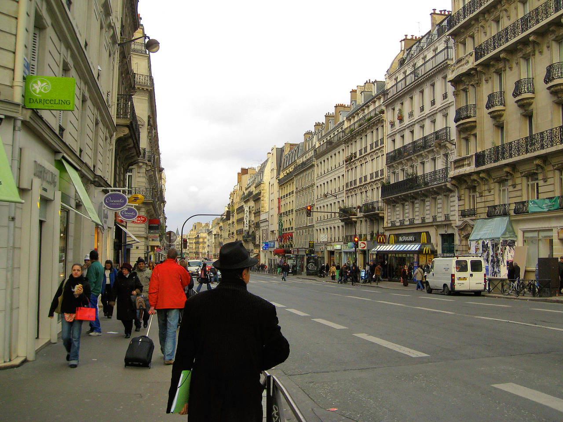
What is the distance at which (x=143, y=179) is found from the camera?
43000 mm

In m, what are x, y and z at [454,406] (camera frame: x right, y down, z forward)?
(1.93, 2.18, 5.89)

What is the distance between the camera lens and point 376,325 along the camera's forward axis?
13.4 meters

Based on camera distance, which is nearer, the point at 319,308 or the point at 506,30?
the point at 319,308

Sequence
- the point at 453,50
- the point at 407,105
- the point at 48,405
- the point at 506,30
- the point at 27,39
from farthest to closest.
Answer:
the point at 407,105 → the point at 453,50 → the point at 506,30 → the point at 27,39 → the point at 48,405

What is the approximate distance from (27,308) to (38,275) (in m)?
1.89

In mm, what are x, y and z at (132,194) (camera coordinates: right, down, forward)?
(-11390, -1296, 40344)

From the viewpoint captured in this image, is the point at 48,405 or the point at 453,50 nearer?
the point at 48,405

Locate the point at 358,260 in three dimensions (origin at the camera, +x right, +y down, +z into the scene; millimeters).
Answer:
(8453, 5371, 57750)

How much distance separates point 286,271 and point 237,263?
53075mm

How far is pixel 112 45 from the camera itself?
21.9 metres

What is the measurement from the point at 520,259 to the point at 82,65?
26.4 m

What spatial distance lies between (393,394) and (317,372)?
1726mm

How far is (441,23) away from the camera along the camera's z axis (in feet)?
145

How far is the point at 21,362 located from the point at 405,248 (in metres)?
39.6

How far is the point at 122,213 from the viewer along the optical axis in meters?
20.7

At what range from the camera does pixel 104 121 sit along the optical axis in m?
20.1

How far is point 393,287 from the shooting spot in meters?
38.2

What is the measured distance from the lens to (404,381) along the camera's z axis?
7141mm

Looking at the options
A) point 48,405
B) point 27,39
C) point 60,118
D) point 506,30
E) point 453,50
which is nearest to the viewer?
point 48,405

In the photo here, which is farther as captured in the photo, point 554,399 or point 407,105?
point 407,105

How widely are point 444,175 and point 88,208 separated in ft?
107

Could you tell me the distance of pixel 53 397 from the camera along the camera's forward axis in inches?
248
